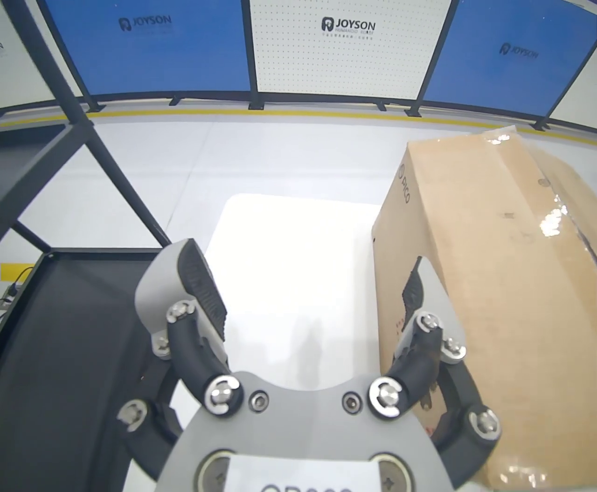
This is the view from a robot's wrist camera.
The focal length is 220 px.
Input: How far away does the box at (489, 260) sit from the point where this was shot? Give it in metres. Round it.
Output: Looks like 0.16 m.
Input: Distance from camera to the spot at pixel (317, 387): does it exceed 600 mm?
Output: No
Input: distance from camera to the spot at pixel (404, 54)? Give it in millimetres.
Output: Close to 1695 mm.
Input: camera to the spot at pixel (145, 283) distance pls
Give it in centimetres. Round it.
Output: The camera is 8 cm from the spot at pixel (145, 283).
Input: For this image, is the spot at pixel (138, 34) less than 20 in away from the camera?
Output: No
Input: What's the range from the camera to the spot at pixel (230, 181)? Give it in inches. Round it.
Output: The depth is 54 in.
